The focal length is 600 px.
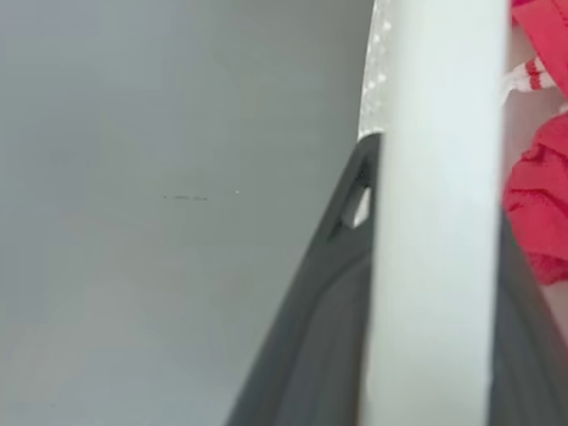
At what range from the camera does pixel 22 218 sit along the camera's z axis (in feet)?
0.801

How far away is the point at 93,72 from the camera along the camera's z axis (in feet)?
0.793

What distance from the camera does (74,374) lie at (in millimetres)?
251

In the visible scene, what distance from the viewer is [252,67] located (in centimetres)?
24.7

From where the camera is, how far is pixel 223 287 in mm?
254

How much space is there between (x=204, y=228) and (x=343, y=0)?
0.366ft

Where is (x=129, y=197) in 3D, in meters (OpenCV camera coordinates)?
(-0.059, -0.007, 0.247)

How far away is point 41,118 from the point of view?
24.1 centimetres

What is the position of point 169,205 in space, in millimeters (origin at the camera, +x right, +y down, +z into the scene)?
(-44, -4, 249)

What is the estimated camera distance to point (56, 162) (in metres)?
0.243

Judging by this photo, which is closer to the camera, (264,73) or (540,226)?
(540,226)

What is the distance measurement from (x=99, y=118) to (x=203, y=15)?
0.189ft

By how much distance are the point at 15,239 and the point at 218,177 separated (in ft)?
0.251

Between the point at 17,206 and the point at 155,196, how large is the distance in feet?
0.160

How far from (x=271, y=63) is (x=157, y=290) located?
10.1cm

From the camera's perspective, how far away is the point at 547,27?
137mm

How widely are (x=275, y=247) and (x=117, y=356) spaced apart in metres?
0.071

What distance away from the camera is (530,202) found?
160 millimetres

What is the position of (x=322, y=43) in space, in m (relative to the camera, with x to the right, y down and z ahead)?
(0.016, -0.072, 0.249)
